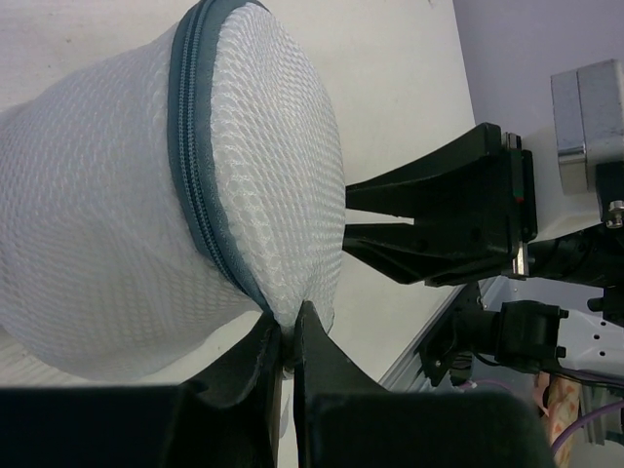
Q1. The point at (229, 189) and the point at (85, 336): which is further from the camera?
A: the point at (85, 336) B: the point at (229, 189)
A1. A: the point at (85, 336)

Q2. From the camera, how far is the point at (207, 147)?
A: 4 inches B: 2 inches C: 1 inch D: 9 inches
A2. A: 4 inches

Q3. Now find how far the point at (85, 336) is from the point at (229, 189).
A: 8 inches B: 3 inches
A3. B: 3 inches

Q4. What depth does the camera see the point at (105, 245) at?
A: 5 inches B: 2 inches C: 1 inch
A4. A: 5 inches

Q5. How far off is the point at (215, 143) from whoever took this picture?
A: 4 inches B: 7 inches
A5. A: 4 inches

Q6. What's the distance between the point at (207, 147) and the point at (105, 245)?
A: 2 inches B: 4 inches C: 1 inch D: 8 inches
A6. A: 2 inches

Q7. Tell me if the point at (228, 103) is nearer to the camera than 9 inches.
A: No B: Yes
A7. B: Yes

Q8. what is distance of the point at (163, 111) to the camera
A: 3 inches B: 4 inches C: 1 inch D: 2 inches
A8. B: 4 inches

